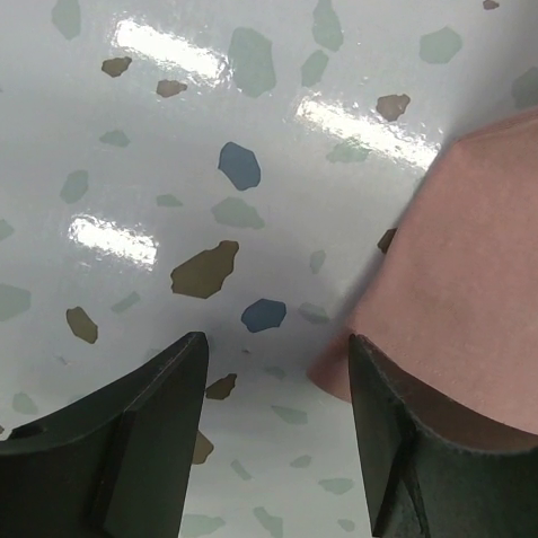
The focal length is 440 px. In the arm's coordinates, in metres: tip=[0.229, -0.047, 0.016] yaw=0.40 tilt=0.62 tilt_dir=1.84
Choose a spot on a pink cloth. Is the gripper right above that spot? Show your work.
Pink cloth: at (510, 296)
Where the gripper would land: (274, 334)
Error right in the image ~ 0.088 m
Error up in the image ~ 0.011 m
Image right, in the arm's axes = (cos(yaw), sin(yaw)) = (cos(0.40), sin(0.40)) = (0.921, 0.389)
Image up, in the arm's axes = (-sin(yaw), cos(yaw)) = (-0.389, 0.921)
Move = error right * image right + error up * image up = 0.088 * (0.921, 0.389) + 0.011 * (-0.389, 0.921) = (0.077, 0.044) m
Target = tip + move = (0.229, -0.047) + (0.077, 0.044) = (0.306, -0.003) m
Length of the move = sqrt(0.077**2 + 0.044**2) = 0.089 m
Lined up (within 0.02 m)? 0.089 >= 0.02, so no
